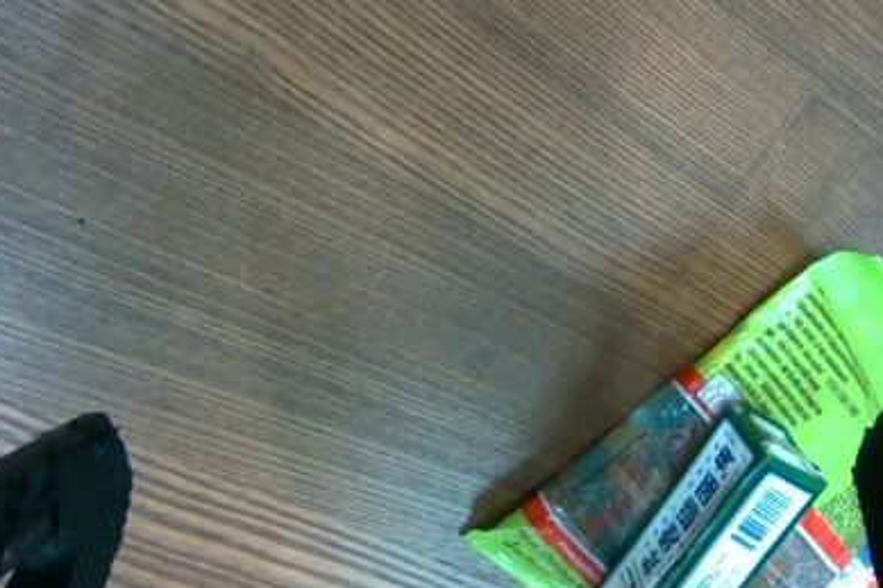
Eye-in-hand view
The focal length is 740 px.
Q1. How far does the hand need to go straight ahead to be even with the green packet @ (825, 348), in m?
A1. Counting only the direction the gripper points, the green packet @ (825, 348) is ahead of the jaw tips by 0.147 m.

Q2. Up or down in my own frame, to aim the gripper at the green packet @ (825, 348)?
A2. To aim directly at the green packet @ (825, 348), the end effector must shift, in its own frame, down.

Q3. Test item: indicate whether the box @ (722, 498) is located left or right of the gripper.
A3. Relative to the gripper, the box @ (722, 498) is on the right.

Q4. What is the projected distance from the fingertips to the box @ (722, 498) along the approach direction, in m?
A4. Ignoring sideways offset, the box @ (722, 498) is ahead of the fingertips along the gripper's pointing direction by 0.099 m.

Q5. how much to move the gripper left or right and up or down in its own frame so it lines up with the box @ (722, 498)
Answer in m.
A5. To line the gripper up with the box @ (722, 498) in its own frame, it should move 0.073 m to the right and 0.120 m down.

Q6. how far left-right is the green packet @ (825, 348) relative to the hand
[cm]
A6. Compared with the fingertips, the green packet @ (825, 348) sits off to the side by 12.0 cm to the right.

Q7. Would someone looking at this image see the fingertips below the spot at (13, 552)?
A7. No.

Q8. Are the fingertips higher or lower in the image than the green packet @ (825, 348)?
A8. The fingertips are lower in the image.

